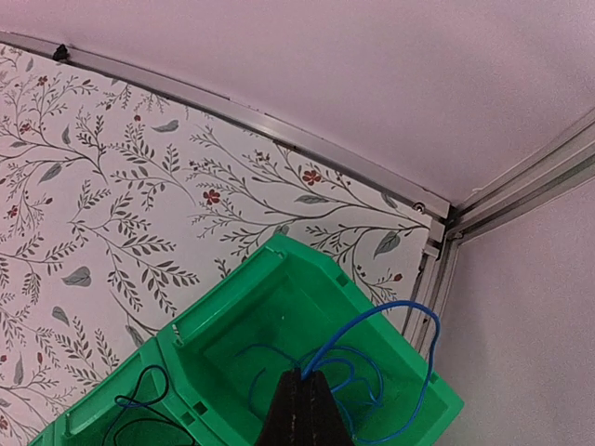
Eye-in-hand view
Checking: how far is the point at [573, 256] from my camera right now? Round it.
6 inches.
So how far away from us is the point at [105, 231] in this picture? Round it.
10 inches.
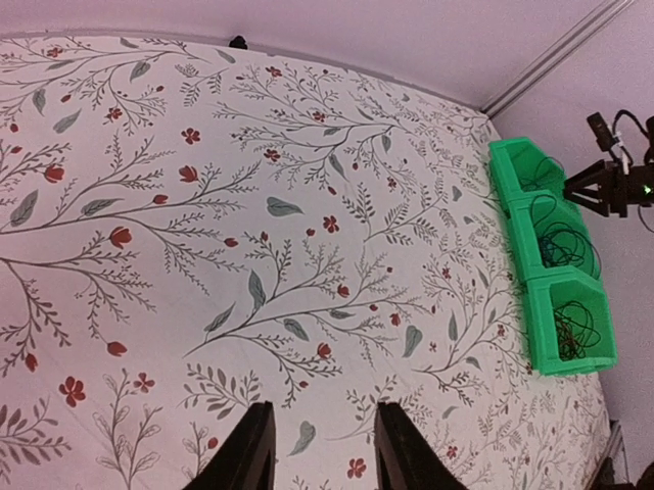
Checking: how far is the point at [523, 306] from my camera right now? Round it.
16 inches.
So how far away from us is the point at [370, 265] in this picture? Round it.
12 inches.
